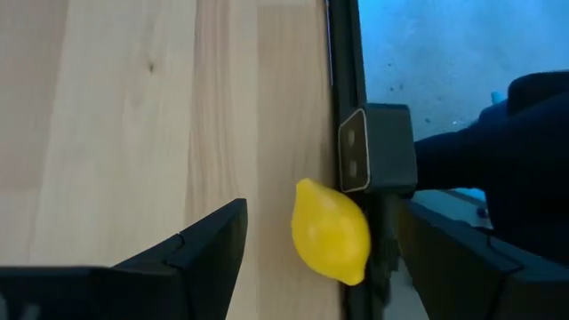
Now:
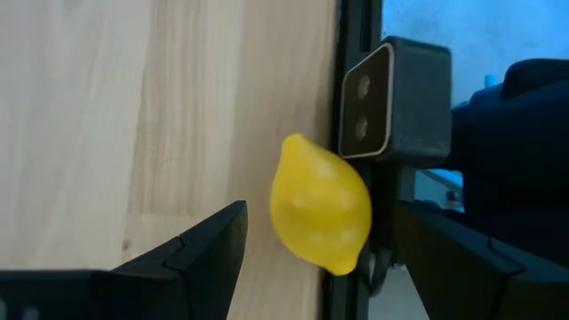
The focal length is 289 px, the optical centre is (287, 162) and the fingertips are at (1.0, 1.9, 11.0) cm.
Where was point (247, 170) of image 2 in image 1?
[272, 207]
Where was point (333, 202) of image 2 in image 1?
[338, 228]
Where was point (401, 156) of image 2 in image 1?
[380, 188]
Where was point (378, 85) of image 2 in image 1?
[359, 138]
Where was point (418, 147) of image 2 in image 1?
[392, 179]
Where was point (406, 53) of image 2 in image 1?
[375, 115]
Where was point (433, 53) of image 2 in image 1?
[395, 112]
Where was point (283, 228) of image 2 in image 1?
[303, 249]
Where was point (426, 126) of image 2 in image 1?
[395, 164]
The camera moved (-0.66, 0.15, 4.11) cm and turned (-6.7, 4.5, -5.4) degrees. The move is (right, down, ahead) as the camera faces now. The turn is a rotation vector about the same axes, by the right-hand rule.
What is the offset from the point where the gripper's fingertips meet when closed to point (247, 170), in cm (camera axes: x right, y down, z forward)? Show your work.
In image 1: (272, 207)
Lens distortion: small
Corrected for the turn = (272, 207) rotated by (6.7, -4.5, 5.4) degrees = (247, 170)
Disparity in x = 247 - 247 = 0 px, too small to triangulate
Depth ~ 14.7 cm
Right of the camera = (x - centre x) * depth / focal length = (247 - 287) * 14.7 / 289 = -2.0 cm
Down from the camera = (y - centre y) * depth / focal length = (170 - 162) * 14.7 / 289 = 0.4 cm
From the fingertips = (right, down, depth) - fingertips = (-2.0, 0.4, 14.7) - (1.0, 1.9, 11.0) = (-3.0, -1.5, 3.7) cm
Between the fingers? no
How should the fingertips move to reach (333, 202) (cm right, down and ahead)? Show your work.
In image 1: (338, 228)
Lens distortion: small
Corrected for the turn = (338, 228) rotated by (6.7, -4.5, 5.4) degrees = (309, 196)
Disparity in x = 309 - 333 = -24 px
Pixels from centre = 309 - 287 = 22 px
Depth = (focal length * move right - pixels from centre * move ahead) / disparity = (289 * (-0.66) - 22 * 4.11) / (-24) = (-190.74 - 90.42) / (-24) = -281.16 / (-24) = 11.7 cm
Right of the camera = (x - centre x) * depth / focal length = (333 - 287) * 11.7 / 289 = 1.9 cm
Down from the camera = (y - centre y) * depth / focal length = (202 - 162) * 11.7 / 289 = 1.6 cm
From the fingertips = (right, down, depth) - fingertips = (1.9, 1.6, 11.7) - (1.0, 1.9, 11.0) = (0.9, -0.3, 0.7) cm
Between the fingers? maybe
